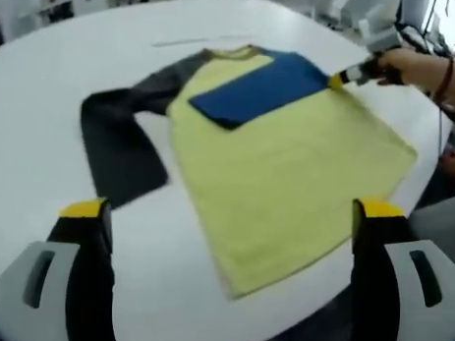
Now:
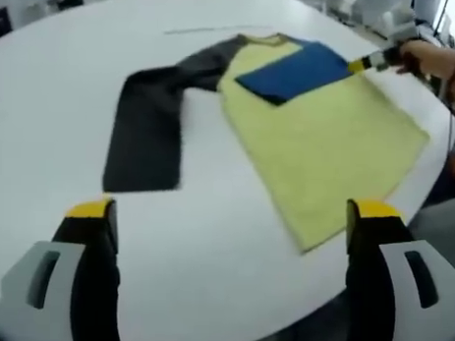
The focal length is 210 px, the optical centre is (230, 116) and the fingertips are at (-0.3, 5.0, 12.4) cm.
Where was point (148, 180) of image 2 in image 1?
[123, 194]
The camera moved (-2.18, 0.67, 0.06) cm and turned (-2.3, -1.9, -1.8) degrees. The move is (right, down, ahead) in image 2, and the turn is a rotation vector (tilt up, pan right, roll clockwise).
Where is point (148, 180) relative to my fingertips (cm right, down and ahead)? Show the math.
Match in image 1: (123, 194)
Lens distortion: too large to triangulate
Depth by eye ≈ 20.2 cm
Right of the camera ≈ -8.6 cm
Down from the camera ≈ 6.7 cm
From the fingertips = (right, down, depth) − fingertips = (-8.6, 6.7, 20.2) − (-0.3, 5.0, 12.4) = (-8.3, 1.7, 7.8) cm
Would the fingertips close on that exact spot? no
